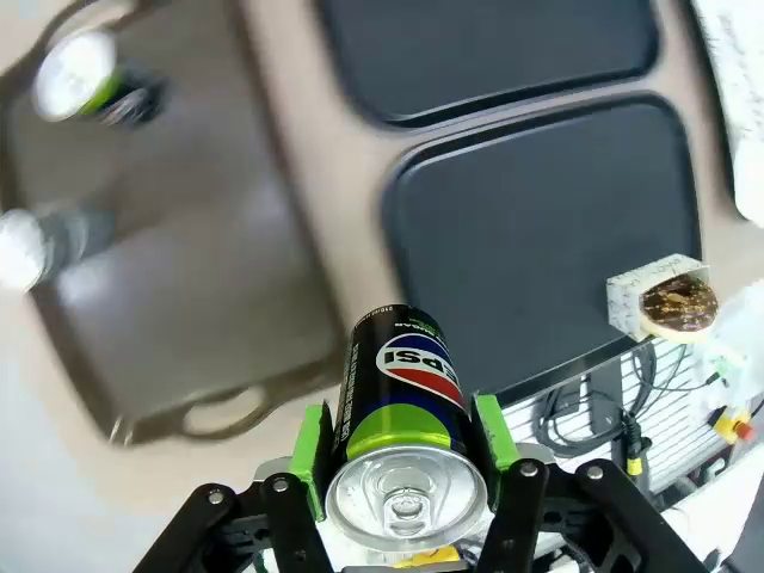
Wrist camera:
[request] Width across the can located at (407,490), please. Answer in centimetres. Roughly is fine. Format: JSON
[reply] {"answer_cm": 4}
[request] If you stretched a string from the can located at (407,490) straight to the brown tray located at (205,305), how long would it be in centimetres? Roughly is fine. Format: JSON
[reply] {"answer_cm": 30}
